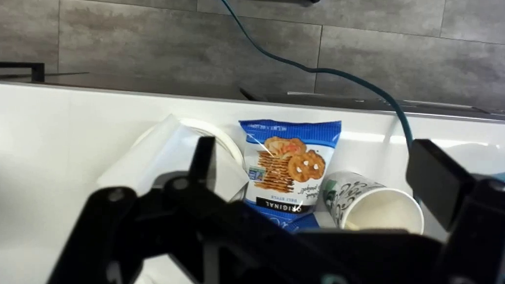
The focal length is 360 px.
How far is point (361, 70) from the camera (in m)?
1.33
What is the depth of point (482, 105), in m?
1.40
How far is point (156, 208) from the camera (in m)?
0.11
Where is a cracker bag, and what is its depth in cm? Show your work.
Pixel: (289, 147)
Endpoints: (288, 224), (290, 122)
Apparent size = sqrt((290 - 288)^2 + (224 - 122)^2) = 102 px
Physical size: about 11.8 cm
Distance from the camera = focal length * physical size / apparent size = 360 * 11.8 / 102 = 41.6 cm
